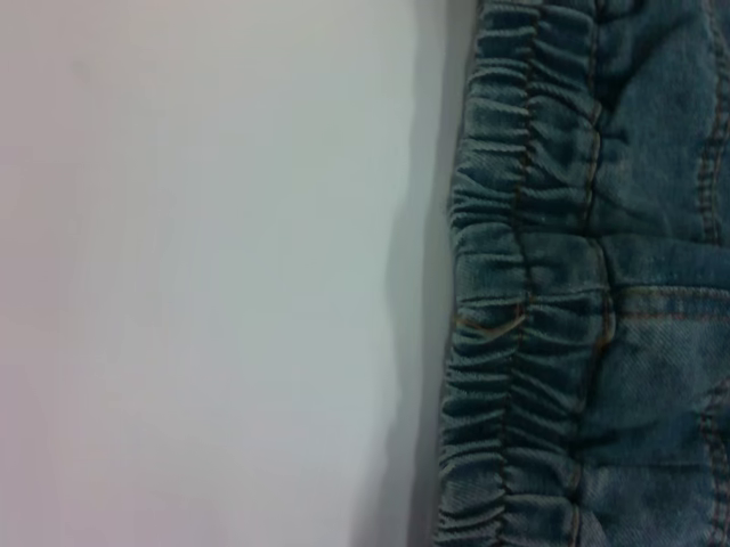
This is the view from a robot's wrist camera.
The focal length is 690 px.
Q: What is the direct line distance between the surface at [358, 286] and the surface at [420, 365]?
A) 1.1 inches
B) 0.5 inches
A: A)
Q: From where the camera is, is the surface at [330, 209] the more distant one compared to the surface at [70, 237]?
A) No
B) Yes
A: B)
Q: What is the true 3D distance from the surface at [330, 209] to the surface at [565, 154]?
A) 2.8 inches
B) 1.5 inches
C) 5.3 inches
A: A)
Q: Can you tell how far the surface at [565, 154] is from the camera?
A) 16.6 inches
B) 8.0 inches
A: B)
Q: Pick the nearer of the surface at [486, 197] and the surface at [216, 425].
A) the surface at [216, 425]
B) the surface at [486, 197]
A: A)
